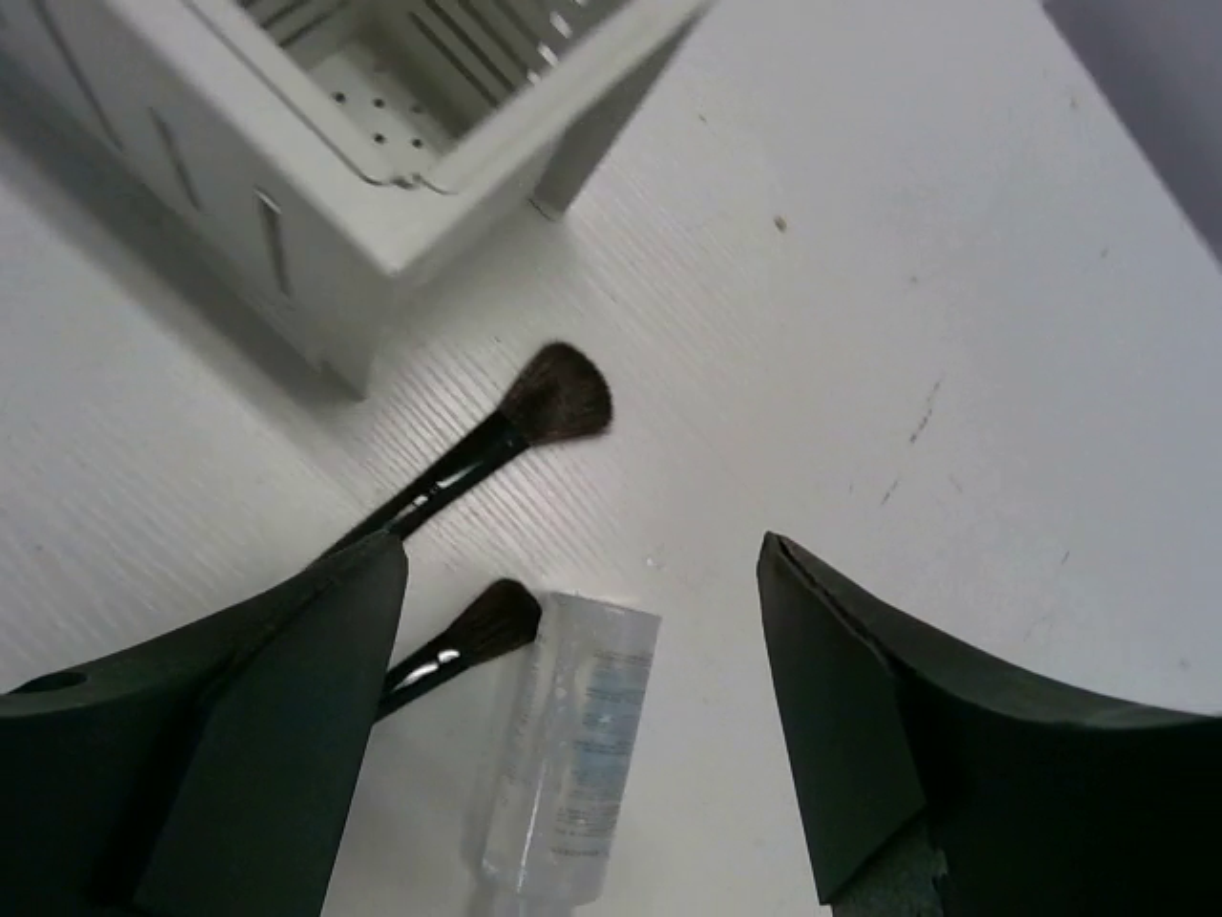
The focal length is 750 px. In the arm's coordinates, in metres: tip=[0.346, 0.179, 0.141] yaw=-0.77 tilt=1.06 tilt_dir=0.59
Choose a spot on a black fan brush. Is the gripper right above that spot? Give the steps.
Black fan brush: at (499, 625)
Where the gripper would land: (471, 562)
Offset right in the picture ≈ 0.010 m
Offset up in the picture ≈ -0.021 m
Picture right, in the arm's axes = (cos(yaw), sin(yaw)) = (cos(-0.77), sin(-0.77)) = (0.718, -0.696)
Picture up, in the arm's axes = (-sin(yaw), cos(yaw)) = (0.696, 0.718)
Move = offset right × picture right + offset up × picture up = 0.010 × (0.718, -0.696) + (-0.021) × (0.696, 0.718) = (-0.007, -0.022) m
Goal = tip + move = (0.346, 0.179) + (-0.007, -0.022) = (0.339, 0.157) m
Length of the move = √((-0.007)² + (-0.022)²) = 0.023 m
Lined up (within 0.02 m)? 0.023 ≥ 0.02, so no
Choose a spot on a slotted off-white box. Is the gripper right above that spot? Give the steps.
Slotted off-white box: at (337, 144)
Where the gripper would land: (471, 562)
Offset right in the picture ≈ -0.049 m
Offset up in the picture ≈ 0.074 m
Picture right, in the arm's axes = (cos(yaw), sin(yaw)) = (cos(-0.77), sin(-0.77)) = (0.718, -0.696)
Picture up, in the arm's axes = (-sin(yaw), cos(yaw)) = (0.696, 0.718)
Move = offset right × picture right + offset up × picture up = -0.049 × (0.718, -0.696) + 0.074 × (0.696, 0.718) = (0.016, 0.087) m
Goal = tip + move = (0.346, 0.179) + (0.016, 0.087) = (0.362, 0.266) m
Length of the move = √(0.016² + 0.087²) = 0.088 m
Lined up (within 0.02 m)? 0.088 ≥ 0.02, so no
